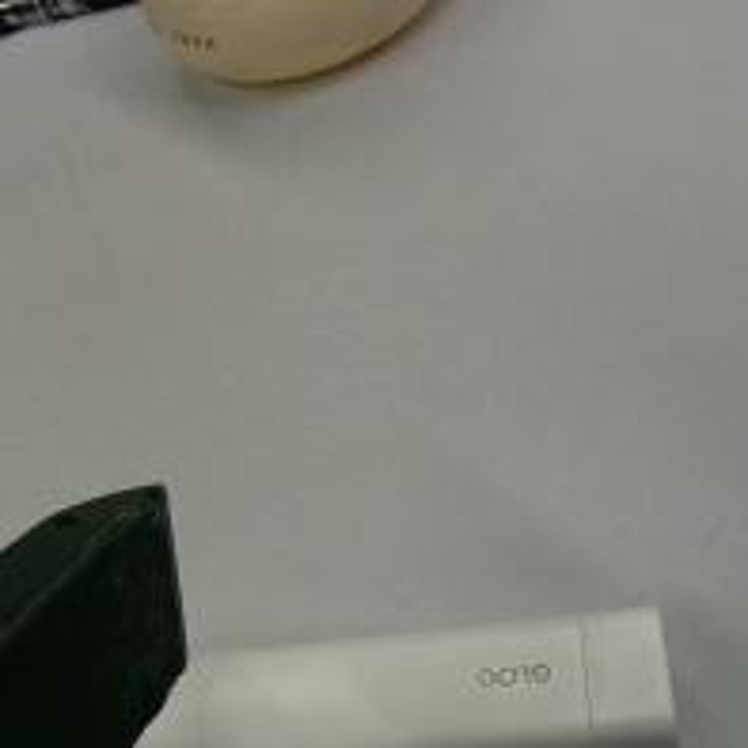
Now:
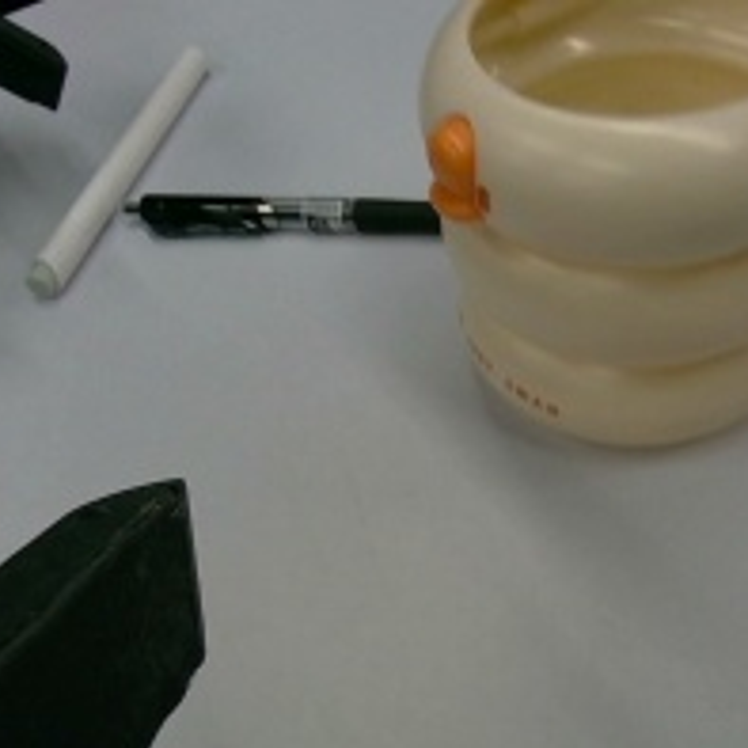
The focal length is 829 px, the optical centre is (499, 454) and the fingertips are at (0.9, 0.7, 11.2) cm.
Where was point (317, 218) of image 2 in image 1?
[50, 4]
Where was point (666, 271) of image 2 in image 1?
out of view
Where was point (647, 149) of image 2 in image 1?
out of view
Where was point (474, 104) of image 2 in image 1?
out of view
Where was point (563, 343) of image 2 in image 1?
out of view
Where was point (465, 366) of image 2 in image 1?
[172, 72]
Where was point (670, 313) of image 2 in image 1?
out of view
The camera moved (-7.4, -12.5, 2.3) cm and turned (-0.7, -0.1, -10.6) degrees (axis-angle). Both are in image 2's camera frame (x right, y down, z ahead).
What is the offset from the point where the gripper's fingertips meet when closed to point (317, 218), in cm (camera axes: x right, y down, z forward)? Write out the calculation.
Same point in image 1: (50, 4)
Lens distortion: small
With the camera's turn undone = (50, 4) rotated by (0.7, 0.1, 10.6) degrees = (141, -84)
Shift in y = -84 - 218 = -302 px
Pixels from centre = -84 - 454 = -538 px
Depth = (focal length · move down - pixels from centre · move ahead) / shift = (829 · (-12.5) - (-538) · 2.3) / (-302) = (-10362.5 - (-1237.4)) / (-302) = -9125.1 / (-302) = 30.2 cm
Right of the camera = (x - centre x) · depth / focal length = (317 - 499) · 30.2 / 829 = -6.6 cm
Down from the camera = (y - centre y) · depth / focal length = (218 - 454) · 30.2 / 829 = -8.6 cm
From the fingertips = (right, down, depth) - fingertips = (-6.6, -8.6, 30.2) - (0.9, 0.7, 11.2) = (-7.5, -9.3, 19.0) cm
Between the fingers? no
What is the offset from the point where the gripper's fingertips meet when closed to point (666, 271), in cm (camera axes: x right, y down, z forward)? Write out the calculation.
Same point in image 1: out of view, so can't triangulate
Depth ≈ 18.0 cm
Right of the camera = (x - centre x) · depth / focal length = (666 - 499) · 18.0 / 829 = 3.6 cm
Down from the camera = (y - centre y) · depth / focal length = (271 - 454) · 18.0 / 829 = -4.0 cm
From the fingertips = (right, down, depth) - fingertips = (3.6, -4.0, 18.0) - (0.9, 0.7, 11.2) = (2.7, -4.7, 6.8) cm
Between the fingers? no
